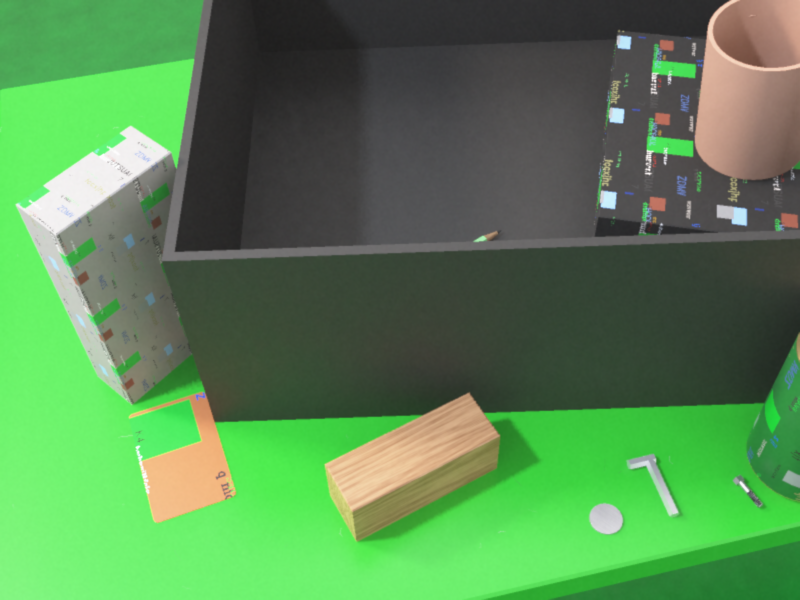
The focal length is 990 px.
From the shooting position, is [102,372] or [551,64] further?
[551,64]

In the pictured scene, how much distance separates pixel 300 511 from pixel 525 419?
16.2cm

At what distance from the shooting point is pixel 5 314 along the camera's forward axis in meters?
0.74

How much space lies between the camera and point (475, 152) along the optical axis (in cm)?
82.7

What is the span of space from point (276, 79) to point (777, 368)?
0.50 m

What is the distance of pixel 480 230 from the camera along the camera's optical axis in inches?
30.43

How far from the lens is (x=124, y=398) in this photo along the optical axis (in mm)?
687

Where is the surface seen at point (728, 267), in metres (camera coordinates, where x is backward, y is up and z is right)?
(-0.558, 0.018, 0.185)

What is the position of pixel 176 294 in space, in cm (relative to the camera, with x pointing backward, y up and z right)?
(-56.4, 0.3, -12.7)

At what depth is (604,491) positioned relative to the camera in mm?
636

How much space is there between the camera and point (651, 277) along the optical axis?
0.56 m

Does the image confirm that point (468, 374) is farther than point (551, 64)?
No

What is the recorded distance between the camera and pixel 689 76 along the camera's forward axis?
80.7 cm

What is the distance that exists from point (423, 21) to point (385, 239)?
241 millimetres

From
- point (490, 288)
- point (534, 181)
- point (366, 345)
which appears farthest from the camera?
point (534, 181)

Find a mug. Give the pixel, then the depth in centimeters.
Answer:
(749,97), 66.9 centimeters

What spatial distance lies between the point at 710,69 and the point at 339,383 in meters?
0.33

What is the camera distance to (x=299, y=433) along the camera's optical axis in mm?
668

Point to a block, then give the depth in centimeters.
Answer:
[412, 466], 60.2 centimeters
